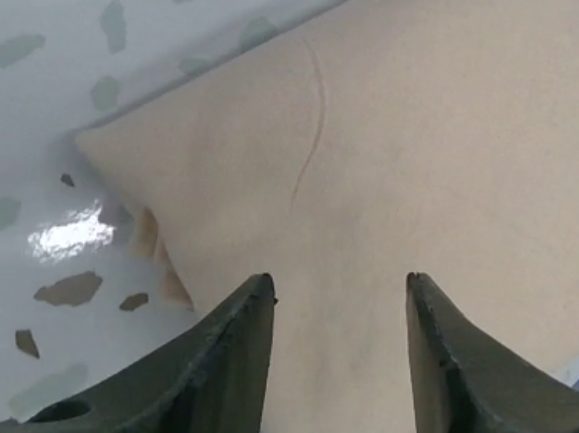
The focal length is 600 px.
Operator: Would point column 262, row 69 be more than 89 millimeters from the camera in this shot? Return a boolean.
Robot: True
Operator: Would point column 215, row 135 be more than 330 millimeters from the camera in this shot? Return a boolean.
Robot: False
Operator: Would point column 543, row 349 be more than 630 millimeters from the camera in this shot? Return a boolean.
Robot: False
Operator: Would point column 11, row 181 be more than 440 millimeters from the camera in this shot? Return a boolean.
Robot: False
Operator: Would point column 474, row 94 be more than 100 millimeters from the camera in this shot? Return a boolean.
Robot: True
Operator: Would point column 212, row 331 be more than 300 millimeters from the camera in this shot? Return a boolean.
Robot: False
